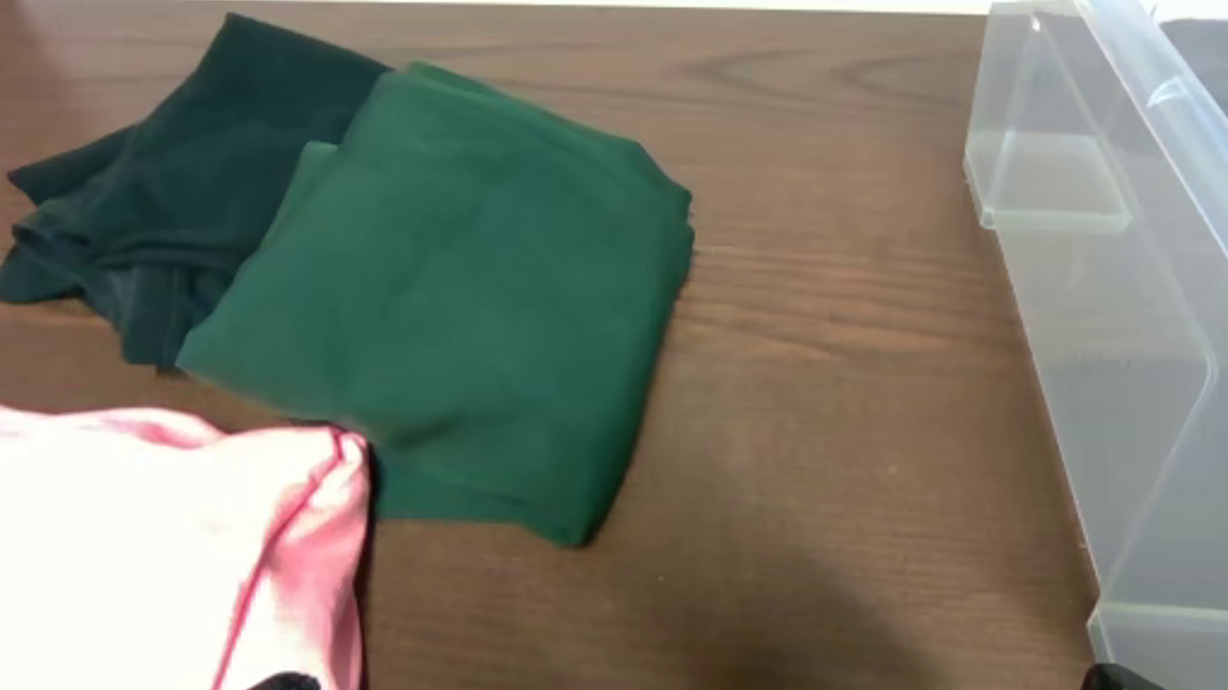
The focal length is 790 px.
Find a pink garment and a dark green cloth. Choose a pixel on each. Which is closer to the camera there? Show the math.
Pink garment: at (131, 541), depth ≈ 20.1 cm
Dark green cloth: at (442, 314), depth ≈ 23.8 cm
Comparison: 20.1 < 23.8
Closer to the camera: pink garment
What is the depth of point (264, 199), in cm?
32.8
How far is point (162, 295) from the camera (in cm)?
30.0
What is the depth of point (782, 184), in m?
0.394
